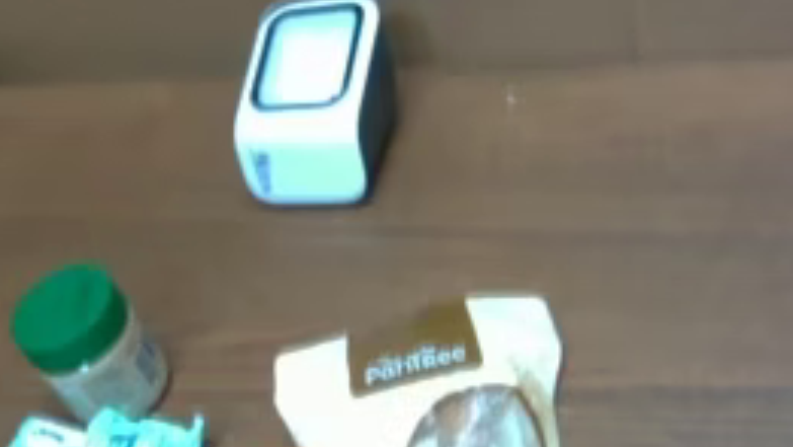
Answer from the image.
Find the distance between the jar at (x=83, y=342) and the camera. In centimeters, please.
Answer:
The jar at (x=83, y=342) sits about 55.0 cm away.
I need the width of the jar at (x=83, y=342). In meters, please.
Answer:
About 0.060 m.
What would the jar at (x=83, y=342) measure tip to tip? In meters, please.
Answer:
Maybe 0.098 m.
